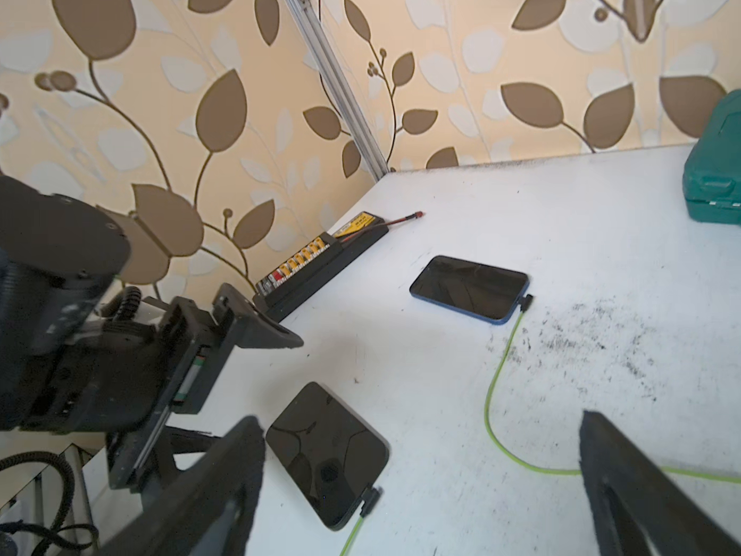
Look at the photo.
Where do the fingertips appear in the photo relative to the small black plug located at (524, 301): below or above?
below
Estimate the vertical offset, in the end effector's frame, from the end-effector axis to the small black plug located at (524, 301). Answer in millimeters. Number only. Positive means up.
-147
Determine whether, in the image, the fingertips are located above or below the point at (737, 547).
above
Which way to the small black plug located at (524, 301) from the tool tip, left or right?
right
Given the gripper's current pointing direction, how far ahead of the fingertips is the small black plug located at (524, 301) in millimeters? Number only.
254
